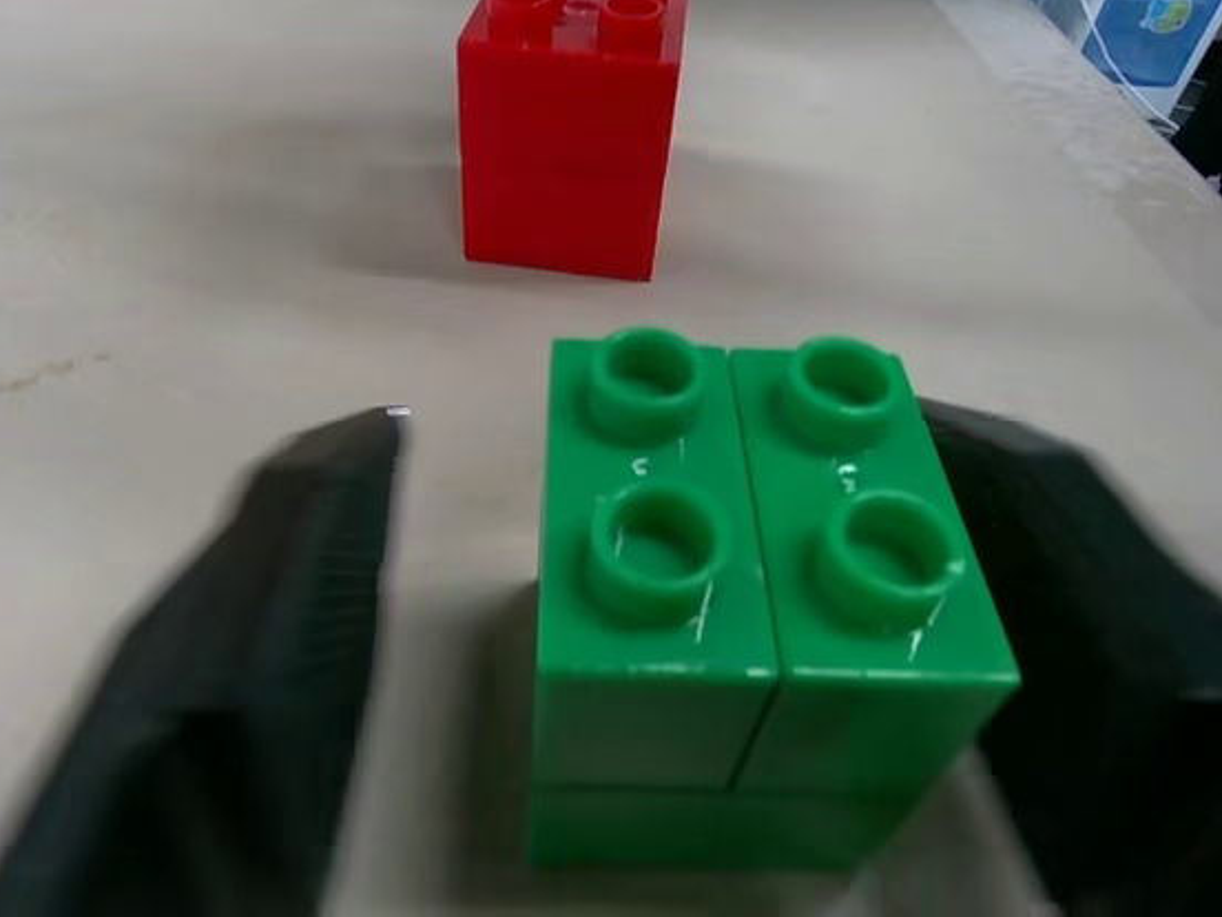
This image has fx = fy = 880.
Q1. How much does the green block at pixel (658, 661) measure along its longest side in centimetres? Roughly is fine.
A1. 4 centimeters.

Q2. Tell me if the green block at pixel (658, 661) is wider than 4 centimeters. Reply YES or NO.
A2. NO.

